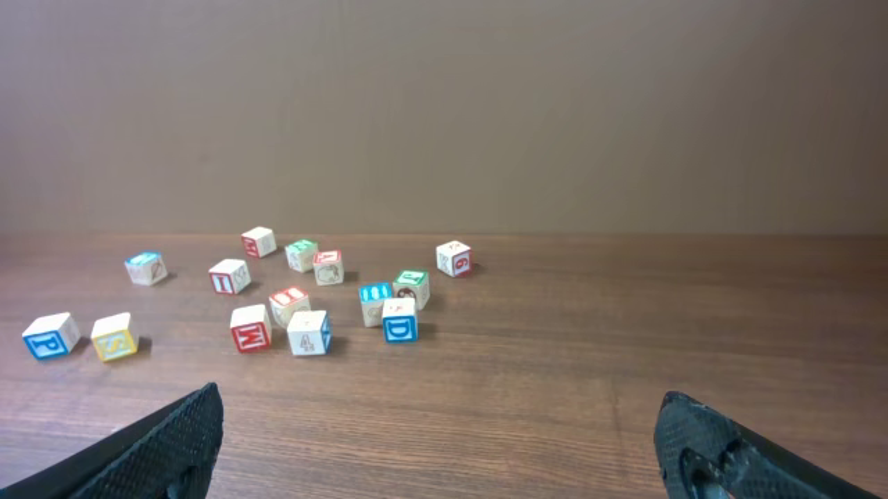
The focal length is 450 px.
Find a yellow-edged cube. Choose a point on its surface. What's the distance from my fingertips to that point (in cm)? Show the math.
Where the fingertips would meet: pixel (439, 413), depth ≈ 9.5 cm
Yellow-edged cube: pixel (115, 341), depth ≈ 42.0 cm
Ahead = object depth - fingertip depth = 42.0 - 9.5 = 32.5 cm
Right of the fingertips ≈ -30.5 cm
Down from the fingertips ≈ 5.4 cm
Total distance = sqrt(ahead^2 + right^2 + down^2) = sqrt(32.5^2 + (-30.5)^2 + 5.4^2) = 44.9 cm
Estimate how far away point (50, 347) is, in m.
0.430
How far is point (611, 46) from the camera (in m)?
0.510
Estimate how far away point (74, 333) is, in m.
0.449
